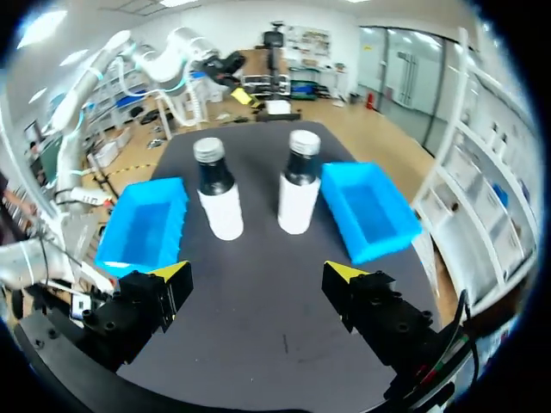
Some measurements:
- Split the photo with one vertical cut so the cap seen at (305,142) and the bottle seen at (219,194) land in different parts: is the bottle seen at (219,194) in the right or left part?
- left
- After mirroring the image horizontally, which of the two has the smaller x coordinate, the bottle seen at (219,194) or the cap seen at (305,142)?
- the cap
